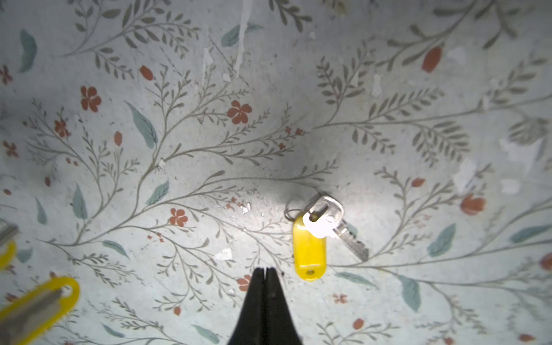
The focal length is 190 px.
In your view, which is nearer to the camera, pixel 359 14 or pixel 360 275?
pixel 359 14

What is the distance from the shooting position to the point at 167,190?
142mm

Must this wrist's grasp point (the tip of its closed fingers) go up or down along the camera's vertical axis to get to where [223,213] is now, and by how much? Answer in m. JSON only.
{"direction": "up", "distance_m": 0.020}

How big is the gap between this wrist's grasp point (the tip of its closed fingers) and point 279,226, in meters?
0.044

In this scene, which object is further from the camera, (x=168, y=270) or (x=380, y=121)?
(x=168, y=270)

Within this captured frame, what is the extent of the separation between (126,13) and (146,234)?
0.143 m

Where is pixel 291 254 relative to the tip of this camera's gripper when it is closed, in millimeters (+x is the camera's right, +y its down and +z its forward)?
(19, 8, 45)

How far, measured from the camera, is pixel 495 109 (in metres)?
0.097

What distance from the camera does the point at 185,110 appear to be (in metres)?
0.123

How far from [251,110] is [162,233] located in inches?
4.56

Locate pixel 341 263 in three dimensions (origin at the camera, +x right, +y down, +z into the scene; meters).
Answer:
(0.053, 0.063, 0.135)

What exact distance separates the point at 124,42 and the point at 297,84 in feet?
0.352

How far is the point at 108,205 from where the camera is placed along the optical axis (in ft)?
0.508

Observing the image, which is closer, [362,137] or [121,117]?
[362,137]

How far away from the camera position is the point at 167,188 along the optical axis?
0.464ft

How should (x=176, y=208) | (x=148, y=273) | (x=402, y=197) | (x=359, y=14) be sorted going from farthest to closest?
(x=148, y=273)
(x=176, y=208)
(x=402, y=197)
(x=359, y=14)

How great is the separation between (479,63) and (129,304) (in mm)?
302

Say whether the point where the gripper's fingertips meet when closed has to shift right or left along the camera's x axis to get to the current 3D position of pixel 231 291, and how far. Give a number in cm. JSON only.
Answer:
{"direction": "left", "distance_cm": 2.7}

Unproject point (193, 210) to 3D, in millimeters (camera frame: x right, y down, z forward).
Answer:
(-54, 30, 143)

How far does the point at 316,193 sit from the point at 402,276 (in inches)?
3.16

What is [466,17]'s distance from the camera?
0.089m

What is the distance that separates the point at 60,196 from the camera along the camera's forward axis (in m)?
0.161

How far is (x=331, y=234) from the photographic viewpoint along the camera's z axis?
0.127 meters

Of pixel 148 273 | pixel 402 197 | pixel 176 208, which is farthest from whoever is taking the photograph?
pixel 148 273

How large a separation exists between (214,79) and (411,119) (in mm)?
112

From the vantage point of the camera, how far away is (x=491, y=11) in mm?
87

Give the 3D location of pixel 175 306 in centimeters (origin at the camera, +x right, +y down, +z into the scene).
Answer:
(-8.2, 11.7, 17.5)
